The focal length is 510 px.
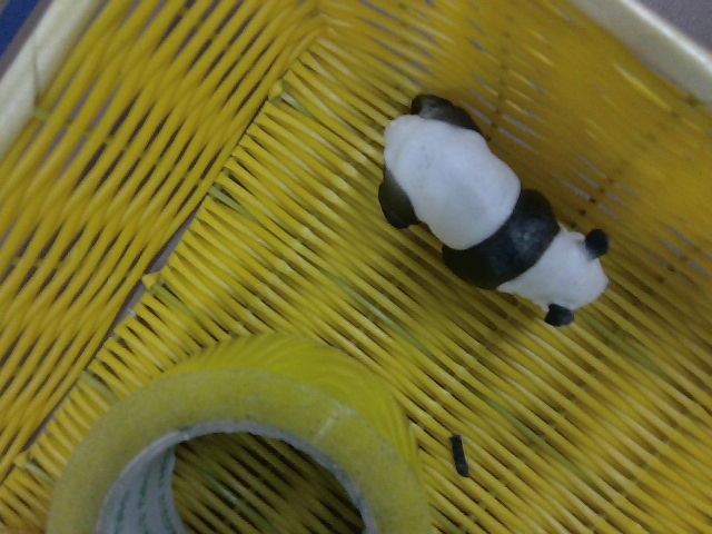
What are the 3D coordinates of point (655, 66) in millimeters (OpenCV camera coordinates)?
(69, -46, 119)

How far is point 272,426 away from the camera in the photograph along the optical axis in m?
0.139

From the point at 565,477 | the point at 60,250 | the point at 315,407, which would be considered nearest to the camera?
the point at 315,407

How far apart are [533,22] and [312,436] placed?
123 mm

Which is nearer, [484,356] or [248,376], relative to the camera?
[248,376]

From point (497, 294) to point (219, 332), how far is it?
0.102 m

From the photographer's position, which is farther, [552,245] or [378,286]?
[378,286]

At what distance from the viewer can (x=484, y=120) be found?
0.174 metres

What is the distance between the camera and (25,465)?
195mm

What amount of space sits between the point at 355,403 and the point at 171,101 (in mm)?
108

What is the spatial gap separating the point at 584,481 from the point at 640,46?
14.3cm

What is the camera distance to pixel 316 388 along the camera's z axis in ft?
0.464

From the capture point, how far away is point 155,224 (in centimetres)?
18.1

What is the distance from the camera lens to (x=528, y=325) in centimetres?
18.1

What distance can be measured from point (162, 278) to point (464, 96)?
126mm

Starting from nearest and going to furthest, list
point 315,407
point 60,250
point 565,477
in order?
point 315,407 → point 60,250 → point 565,477

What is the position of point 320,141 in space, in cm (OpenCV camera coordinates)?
(-1.3, -4.4, 18.5)

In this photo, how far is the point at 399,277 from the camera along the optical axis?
185 millimetres

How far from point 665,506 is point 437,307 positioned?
0.105 m

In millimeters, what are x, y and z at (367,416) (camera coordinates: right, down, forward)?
(3, 42, 144)

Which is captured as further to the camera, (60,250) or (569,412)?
(569,412)

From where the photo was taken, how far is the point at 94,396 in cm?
19.3

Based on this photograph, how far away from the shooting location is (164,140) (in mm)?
165
